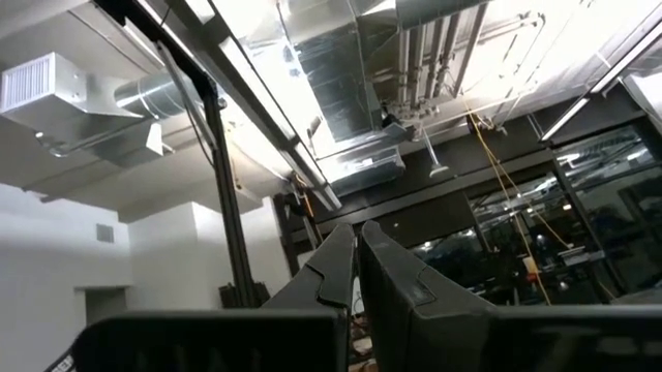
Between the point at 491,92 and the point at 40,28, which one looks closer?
the point at 40,28

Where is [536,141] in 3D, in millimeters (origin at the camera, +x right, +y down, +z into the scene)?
(2910, -600, 4678)

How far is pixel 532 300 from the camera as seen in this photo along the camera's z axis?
3495mm

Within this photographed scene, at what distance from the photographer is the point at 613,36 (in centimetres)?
346.6

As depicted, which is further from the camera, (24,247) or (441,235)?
(441,235)

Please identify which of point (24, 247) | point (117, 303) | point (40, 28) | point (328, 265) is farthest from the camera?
point (117, 303)

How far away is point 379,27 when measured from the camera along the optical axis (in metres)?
2.21

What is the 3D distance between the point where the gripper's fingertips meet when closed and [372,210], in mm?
4729

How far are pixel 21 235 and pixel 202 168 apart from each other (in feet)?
5.26

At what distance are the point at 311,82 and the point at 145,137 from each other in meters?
1.34

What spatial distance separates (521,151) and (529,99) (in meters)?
0.75

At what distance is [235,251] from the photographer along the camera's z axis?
2.794 feet

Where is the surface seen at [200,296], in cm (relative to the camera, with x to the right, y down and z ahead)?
(-146.2, 127.1, 376.5)

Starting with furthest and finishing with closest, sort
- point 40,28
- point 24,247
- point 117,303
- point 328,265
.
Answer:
1. point 117,303
2. point 24,247
3. point 40,28
4. point 328,265

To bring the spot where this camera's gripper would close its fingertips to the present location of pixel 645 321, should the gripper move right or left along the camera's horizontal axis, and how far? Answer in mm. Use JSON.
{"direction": "right", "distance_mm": 22}

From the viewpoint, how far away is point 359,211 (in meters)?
4.81

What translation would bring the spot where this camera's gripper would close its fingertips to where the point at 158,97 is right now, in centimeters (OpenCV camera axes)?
(-115.0, -59.3, 211.1)

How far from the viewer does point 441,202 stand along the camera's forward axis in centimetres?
463.0

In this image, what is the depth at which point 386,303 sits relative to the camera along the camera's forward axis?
0.07m

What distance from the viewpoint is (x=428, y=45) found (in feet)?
9.21

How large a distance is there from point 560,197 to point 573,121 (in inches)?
45.16

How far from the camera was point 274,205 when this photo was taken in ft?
14.28

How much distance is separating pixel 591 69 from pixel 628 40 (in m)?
0.47

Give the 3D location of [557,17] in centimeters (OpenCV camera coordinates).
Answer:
(205.8, -150.9, 299.5)

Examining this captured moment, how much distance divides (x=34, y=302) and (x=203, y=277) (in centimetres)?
145.5

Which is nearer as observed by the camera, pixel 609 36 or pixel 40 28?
pixel 40 28

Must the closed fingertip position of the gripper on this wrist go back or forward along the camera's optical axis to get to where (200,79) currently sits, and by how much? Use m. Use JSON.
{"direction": "forward", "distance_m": 0.868}
